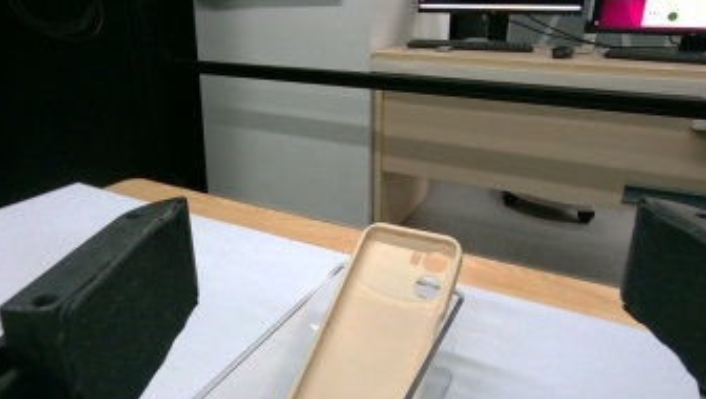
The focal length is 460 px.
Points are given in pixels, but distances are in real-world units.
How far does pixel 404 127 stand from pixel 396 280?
1.282 meters

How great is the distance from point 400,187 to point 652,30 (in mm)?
1031

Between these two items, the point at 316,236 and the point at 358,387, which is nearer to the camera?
the point at 358,387

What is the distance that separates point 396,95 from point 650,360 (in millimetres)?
1282

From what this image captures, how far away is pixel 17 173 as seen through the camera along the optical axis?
142.2 centimetres

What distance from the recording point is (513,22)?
1715 mm

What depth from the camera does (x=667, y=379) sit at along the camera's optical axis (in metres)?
0.337

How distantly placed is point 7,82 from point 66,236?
3.599 ft

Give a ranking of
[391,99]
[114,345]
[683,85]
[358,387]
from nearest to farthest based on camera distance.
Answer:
[114,345], [358,387], [683,85], [391,99]

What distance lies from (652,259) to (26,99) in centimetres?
170.6

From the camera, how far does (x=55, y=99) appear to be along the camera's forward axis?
145.6 centimetres

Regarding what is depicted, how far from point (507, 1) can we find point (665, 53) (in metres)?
0.553

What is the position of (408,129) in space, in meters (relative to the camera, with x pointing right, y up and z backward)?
(0.194, 0.244, -1.568)

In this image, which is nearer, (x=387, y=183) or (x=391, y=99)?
(x=391, y=99)

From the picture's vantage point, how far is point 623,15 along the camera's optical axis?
144.5cm

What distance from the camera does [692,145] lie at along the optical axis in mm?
1175

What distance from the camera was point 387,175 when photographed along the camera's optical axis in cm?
174.7

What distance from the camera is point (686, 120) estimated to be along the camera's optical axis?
3.802ft

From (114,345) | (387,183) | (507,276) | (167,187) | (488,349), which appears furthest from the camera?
(387,183)

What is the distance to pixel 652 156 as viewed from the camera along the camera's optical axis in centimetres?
123.2

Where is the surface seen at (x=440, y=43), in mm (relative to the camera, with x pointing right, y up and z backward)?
(318, 567, -1626)

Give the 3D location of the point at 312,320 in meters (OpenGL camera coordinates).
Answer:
(-0.036, -0.107, -0.411)
